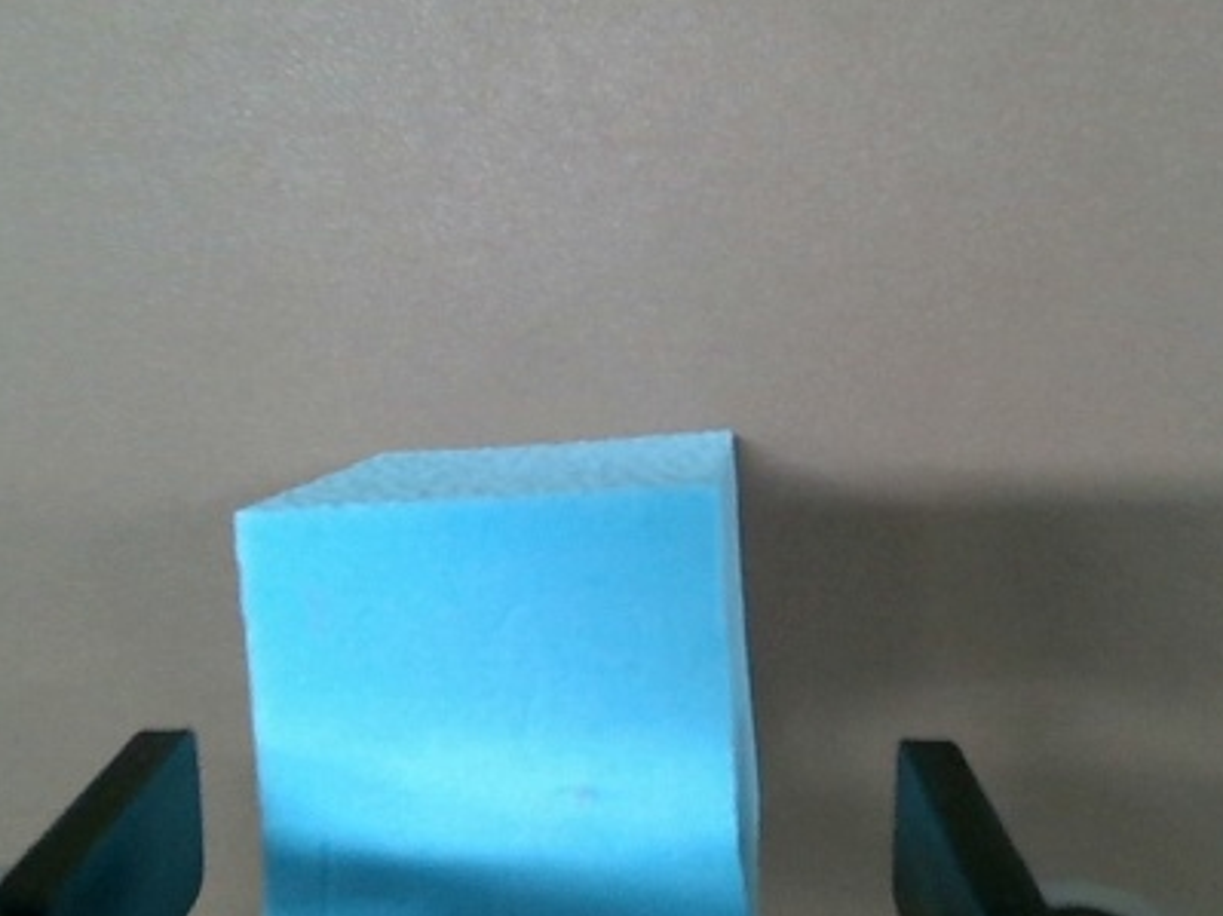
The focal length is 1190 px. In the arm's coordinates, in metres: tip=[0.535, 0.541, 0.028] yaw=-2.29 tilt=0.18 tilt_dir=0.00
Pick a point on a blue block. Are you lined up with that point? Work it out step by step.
Blue block: pixel (501, 687)
Going straight down, the gripper lands at: (558, 764)
Offset right in the picture: about -0.002 m
Offset up in the picture: about 0.019 m
Picture right, in the arm's axes = (cos(yaw), sin(yaw)) = (cos(-2.29), sin(-2.29)) = (-0.659, -0.752)
Picture up, in the arm's axes = (-sin(yaw), cos(yaw)) = (0.752, -0.659)
Move = offset right * picture right + offset up * picture up = -0.002 * (-0.659, -0.752) + 0.019 * (0.752, -0.659) = (0.016, -0.011) m
Goal = tip + move = (0.535, 0.541) + (0.016, -0.011) = (0.551, 0.530) m
Length of the move = sqrt(0.016^2 + (-0.011)^2) = 0.019 m
Lined up (within 0.02 m)? 0.019 < 0.02, so yes
